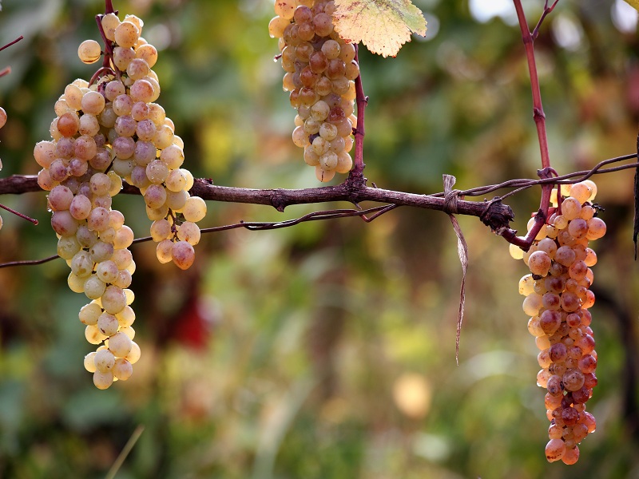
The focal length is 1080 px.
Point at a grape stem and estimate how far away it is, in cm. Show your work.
Pixel: (359, 129)
Opposite edges: (356, 45), (358, 182)
Apparent size = sqrt((358 - 356)^2 + (182 - 45)^2) = 137 px
Real size ≈ 9.2 cm
Depth = focal length * real size / apparent size = 1080 * 9.2 / 137 = 72.5 cm
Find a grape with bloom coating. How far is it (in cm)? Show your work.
Pixel: (99, 170)
Opposite edges: (105, 387), (115, 13)
Apparent size = sqrt((115 - 105)^2 + (387 - 13)^2) = 374 px
Real size ≈ 22.3 cm
Depth = focal length * real size / apparent size = 1080 * 22.3 / 374 = 64.4 cm
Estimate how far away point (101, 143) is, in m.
0.658
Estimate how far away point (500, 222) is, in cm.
66.4
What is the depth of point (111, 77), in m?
0.671
